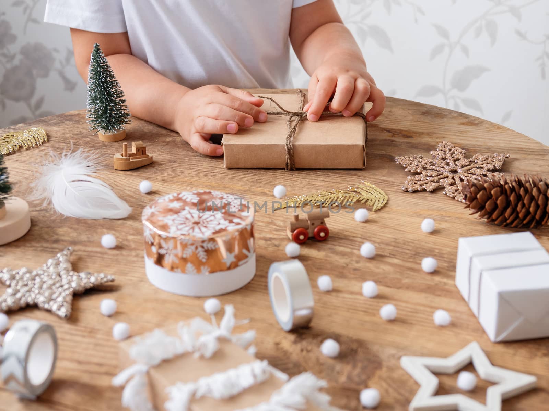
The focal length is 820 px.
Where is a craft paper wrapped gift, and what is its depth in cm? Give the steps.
Pixel: (307, 141)
Opposite edges: (221, 142), (365, 138)
Size in the image = √((365 - 221)² + (142 - 138)²) = 144 px
Physical size ≈ 13.2 cm
Depth = focal length · physical size / size in the image = 820 · 13.2 / 144 = 75.2 cm
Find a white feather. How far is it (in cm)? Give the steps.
Pixel: (77, 188)
Opposite edges: (41, 167), (127, 215)
Size in the image = √((127 - 41)² + (215 - 167)²) = 98 px
Physical size ≈ 8.3 cm
Depth = focal length · physical size / size in the image = 820 · 8.3 / 98 = 69.4 cm
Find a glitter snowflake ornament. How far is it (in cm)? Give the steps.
Pixel: (448, 170)
Opposite edges: (397, 163), (509, 156)
Size in the image = √((509 - 397)² + (163 - 156)²) = 112 px
Physical size ≈ 10.2 cm
Depth = focal length · physical size / size in the image = 820 · 10.2 / 112 = 74.7 cm
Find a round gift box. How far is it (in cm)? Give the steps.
Pixel: (199, 243)
Opposite edges: (143, 231), (254, 254)
Size in the image = √((254 - 143)² + (254 - 231)²) = 113 px
Physical size ≈ 8.2 cm
Depth = focal length · physical size / size in the image = 820 · 8.2 / 113 = 59.5 cm
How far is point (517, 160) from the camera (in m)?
0.767
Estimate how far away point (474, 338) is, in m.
0.558
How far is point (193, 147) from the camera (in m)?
0.787
